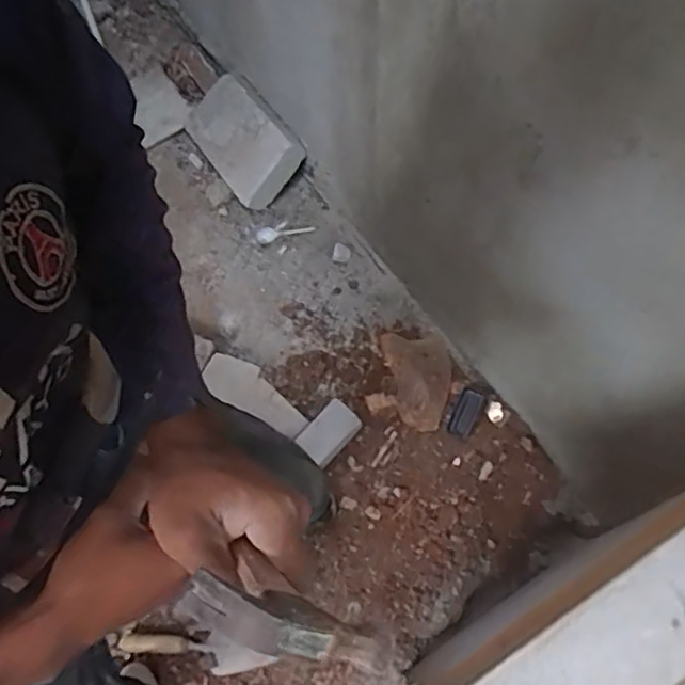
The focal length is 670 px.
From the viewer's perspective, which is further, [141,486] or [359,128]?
[359,128]

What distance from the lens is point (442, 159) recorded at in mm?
1076

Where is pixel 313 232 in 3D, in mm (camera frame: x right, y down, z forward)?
(-71, -269, 1622)

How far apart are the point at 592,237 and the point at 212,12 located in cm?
115.3

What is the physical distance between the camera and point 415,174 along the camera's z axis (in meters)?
1.19

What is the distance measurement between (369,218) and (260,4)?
18.87 inches

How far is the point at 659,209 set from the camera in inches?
28.75

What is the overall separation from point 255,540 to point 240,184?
134.3 centimetres

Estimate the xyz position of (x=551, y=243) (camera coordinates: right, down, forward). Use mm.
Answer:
(290, -137, 926)

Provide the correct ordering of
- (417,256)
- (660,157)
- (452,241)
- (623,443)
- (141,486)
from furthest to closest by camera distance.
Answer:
(417,256) > (452,241) > (623,443) > (660,157) > (141,486)

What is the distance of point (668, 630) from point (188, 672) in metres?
1.00

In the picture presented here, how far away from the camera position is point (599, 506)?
1.22m

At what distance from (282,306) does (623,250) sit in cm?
90.9

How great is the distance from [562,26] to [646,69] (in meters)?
0.11

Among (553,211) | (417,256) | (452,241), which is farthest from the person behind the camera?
(417,256)

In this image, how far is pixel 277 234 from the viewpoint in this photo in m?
1.64

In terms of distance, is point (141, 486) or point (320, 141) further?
point (320, 141)

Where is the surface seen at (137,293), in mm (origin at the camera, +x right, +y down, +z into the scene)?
(-140, -33, 453)

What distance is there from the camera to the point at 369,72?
1124mm

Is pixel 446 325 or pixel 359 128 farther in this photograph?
pixel 446 325

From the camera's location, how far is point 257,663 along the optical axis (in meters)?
1.23

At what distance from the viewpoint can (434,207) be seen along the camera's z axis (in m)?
1.19

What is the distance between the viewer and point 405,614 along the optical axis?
1277mm
